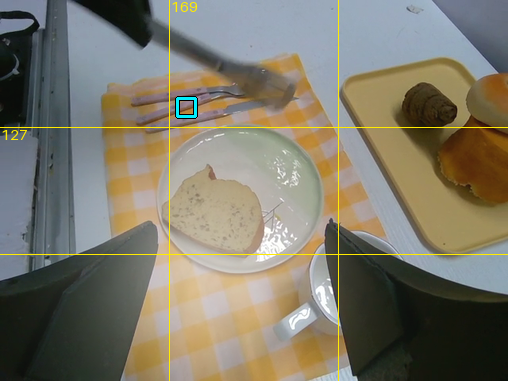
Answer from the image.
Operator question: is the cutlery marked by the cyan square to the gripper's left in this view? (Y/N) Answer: Y
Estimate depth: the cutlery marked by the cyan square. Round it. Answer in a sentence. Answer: From the lens, the cutlery marked by the cyan square is about 46cm away.
